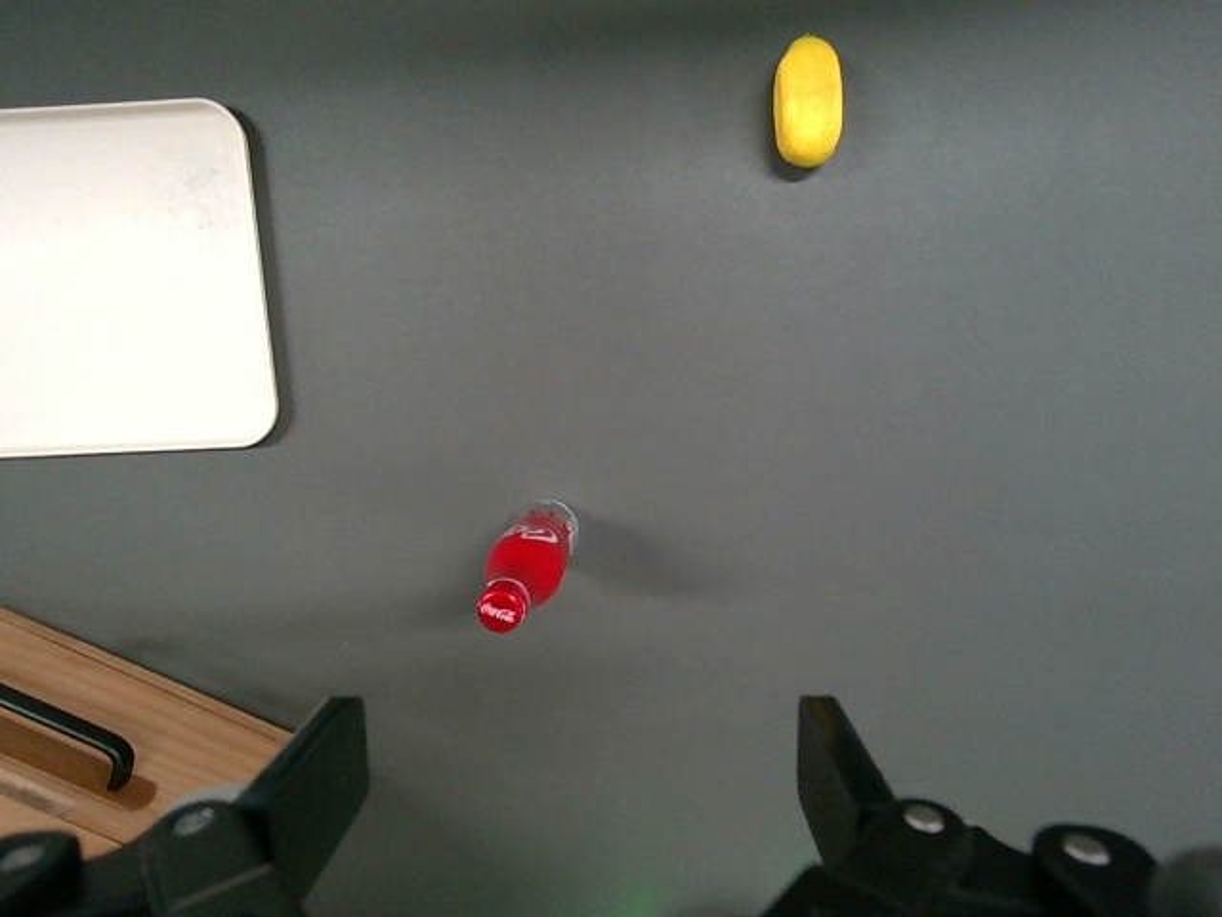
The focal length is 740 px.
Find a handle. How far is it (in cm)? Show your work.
Pixel: (125, 749)
Opposite edges: (18, 690), (131, 775)
Size in pixels = √((131 − 18)² + (775 − 690)²) = 141 px
Physical size ≈ 10.7 cm
Distance = focal length × physical size ÷ size in pixels = 740 × 10.7 ÷ 141 = 56.2 cm
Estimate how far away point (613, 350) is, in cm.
59.3
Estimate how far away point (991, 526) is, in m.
0.610
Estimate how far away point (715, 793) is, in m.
0.653
